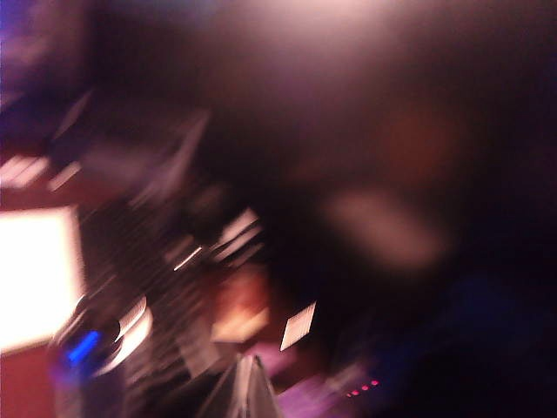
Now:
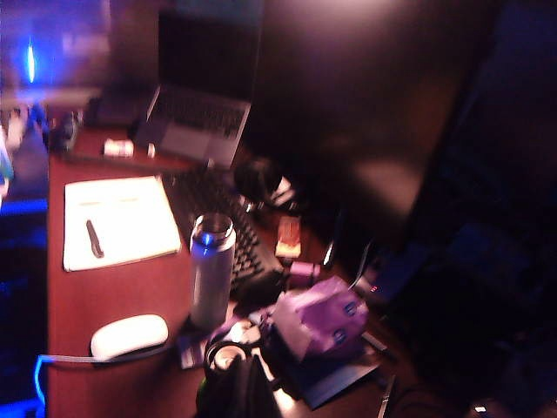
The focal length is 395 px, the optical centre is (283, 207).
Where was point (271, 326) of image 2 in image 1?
out of view
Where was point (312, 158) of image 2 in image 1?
[284, 186]
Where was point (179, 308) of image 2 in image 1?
out of view
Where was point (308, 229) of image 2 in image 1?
[278, 281]
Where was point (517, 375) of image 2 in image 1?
out of view
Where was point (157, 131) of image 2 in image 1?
[79, 146]
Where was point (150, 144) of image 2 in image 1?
[72, 162]
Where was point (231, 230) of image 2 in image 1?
[139, 318]
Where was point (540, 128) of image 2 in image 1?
out of view
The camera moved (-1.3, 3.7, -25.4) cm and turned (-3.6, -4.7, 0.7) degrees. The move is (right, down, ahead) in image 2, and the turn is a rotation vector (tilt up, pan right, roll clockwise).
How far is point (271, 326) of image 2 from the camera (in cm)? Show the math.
In image 1: out of view, so can't triangulate
Depth ≈ 68.5 cm
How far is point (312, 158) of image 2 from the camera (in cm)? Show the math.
In image 1: (284, 186)
Lens distortion: small
Without the rotation = (284, 186) rotated by (3.6, 4.7, -0.7) degrees = (316, 161)
Disparity in x = 316 - 312 = 4 px, too small to triangulate
Depth ≈ 92.3 cm
